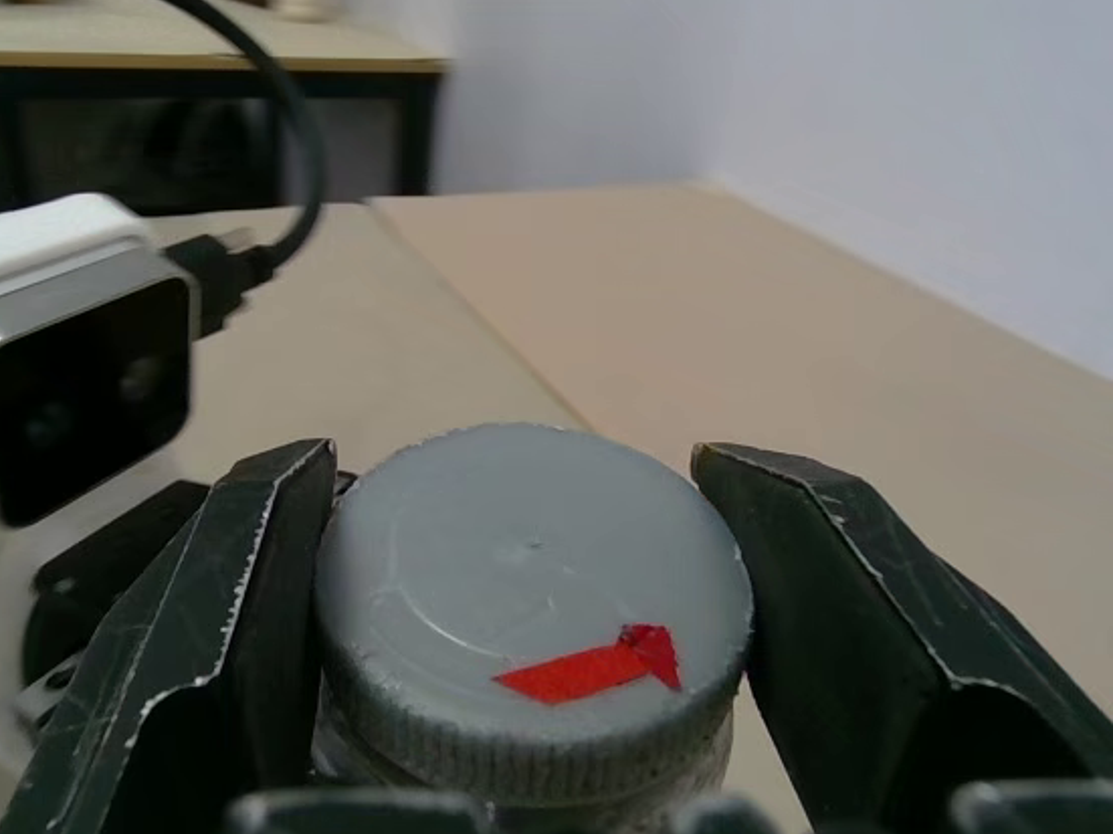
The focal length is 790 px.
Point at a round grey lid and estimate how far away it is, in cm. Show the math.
Position in the image: (528, 566)
Opposite edges: (318, 586), (744, 663)
Apparent size = sqrt((744 - 318)^2 + (663 - 586)^2) = 433 px
True size: about 4.1 cm
Distance = focal length * true size / apparent size = 790 * 4.1 / 433 = 7.5 cm
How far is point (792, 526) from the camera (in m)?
0.075
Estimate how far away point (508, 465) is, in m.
0.092
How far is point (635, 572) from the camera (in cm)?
7.9
